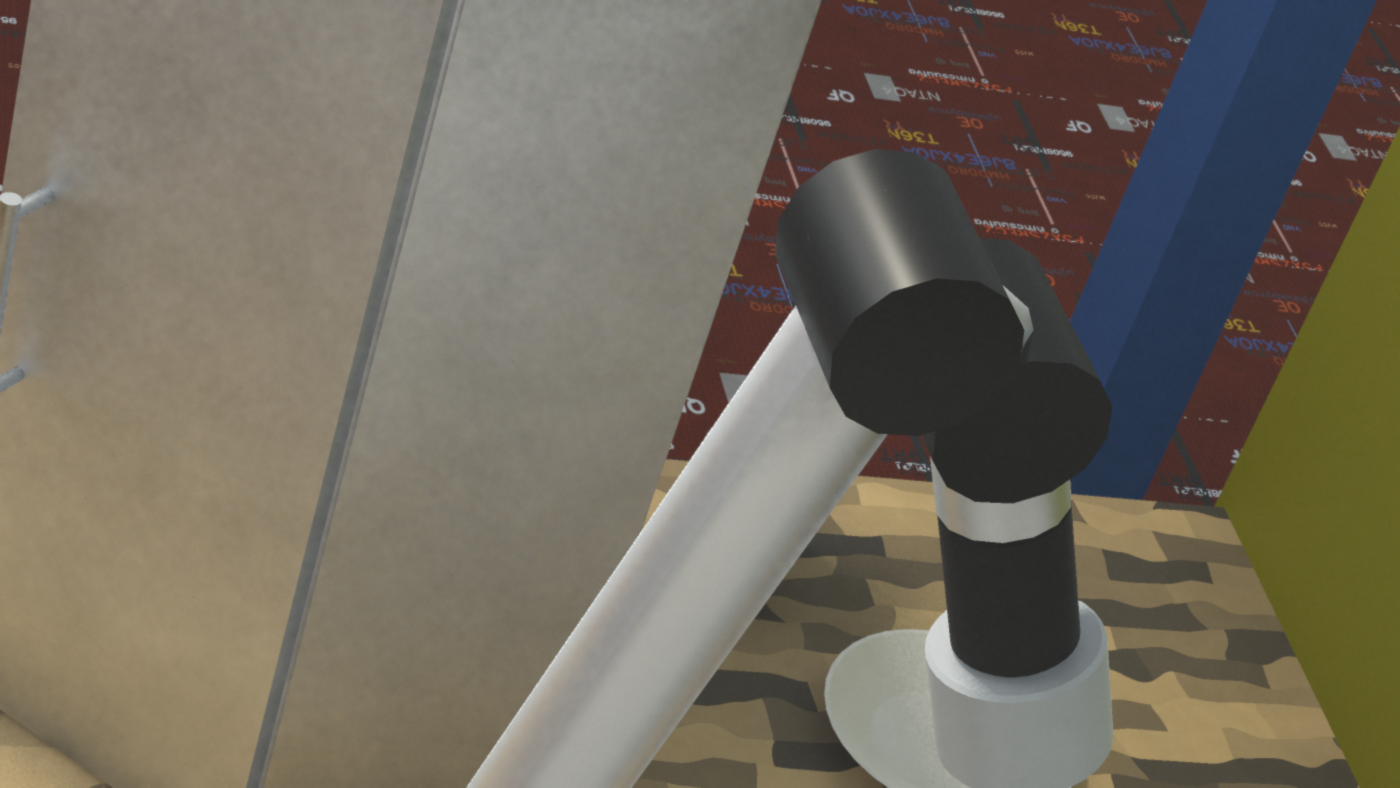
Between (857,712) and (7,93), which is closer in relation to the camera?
(857,712)

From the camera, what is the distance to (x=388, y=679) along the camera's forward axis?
1588 millimetres

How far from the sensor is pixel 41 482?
1591mm

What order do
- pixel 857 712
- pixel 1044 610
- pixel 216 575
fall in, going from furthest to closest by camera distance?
pixel 857 712, pixel 216 575, pixel 1044 610

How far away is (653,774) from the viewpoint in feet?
5.90

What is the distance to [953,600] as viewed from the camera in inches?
51.58

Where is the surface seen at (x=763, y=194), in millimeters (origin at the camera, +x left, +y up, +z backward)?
(-84, 264, -3893)

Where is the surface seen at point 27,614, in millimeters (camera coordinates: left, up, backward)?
(376, -123, -1644)

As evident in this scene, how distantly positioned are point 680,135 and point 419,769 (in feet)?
1.43

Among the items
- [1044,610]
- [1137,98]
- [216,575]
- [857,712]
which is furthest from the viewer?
[1137,98]

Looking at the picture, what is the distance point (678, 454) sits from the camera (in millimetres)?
3403

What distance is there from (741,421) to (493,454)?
1.121ft

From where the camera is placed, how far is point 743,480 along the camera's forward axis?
1.19m

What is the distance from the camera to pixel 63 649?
1.64 m

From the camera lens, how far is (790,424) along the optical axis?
116.8 centimetres

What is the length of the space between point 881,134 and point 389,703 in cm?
258.8

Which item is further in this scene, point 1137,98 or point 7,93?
point 1137,98

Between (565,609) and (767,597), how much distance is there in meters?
0.38

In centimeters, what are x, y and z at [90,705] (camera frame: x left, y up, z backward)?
(34.1, -17.4, -164.8)

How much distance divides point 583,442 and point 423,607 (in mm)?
132

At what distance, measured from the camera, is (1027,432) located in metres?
1.23

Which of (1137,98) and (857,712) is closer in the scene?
(857,712)

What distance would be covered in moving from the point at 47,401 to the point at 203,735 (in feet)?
0.67
